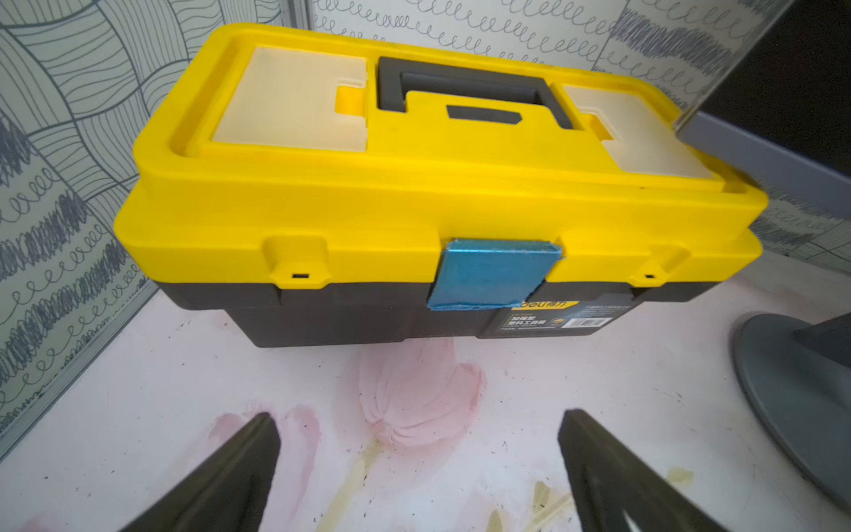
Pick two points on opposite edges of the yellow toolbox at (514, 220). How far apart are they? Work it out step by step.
True size ≈ 32.1 cm
Endpoints: (138, 167), (758, 255)
Apparent size = √((758 - 138)² + (255 - 167)²) = 626 px
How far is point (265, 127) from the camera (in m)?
0.145
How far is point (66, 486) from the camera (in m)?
0.198
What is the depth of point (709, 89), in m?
0.159
